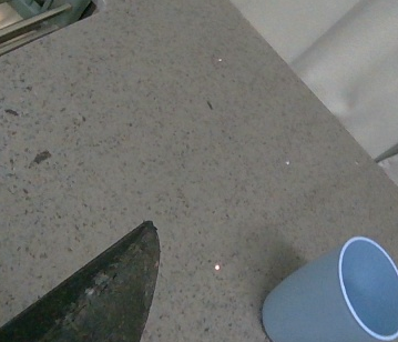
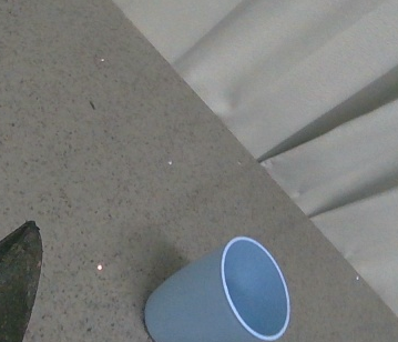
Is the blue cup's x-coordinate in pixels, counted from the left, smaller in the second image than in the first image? Yes.
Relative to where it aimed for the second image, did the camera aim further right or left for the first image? Left.
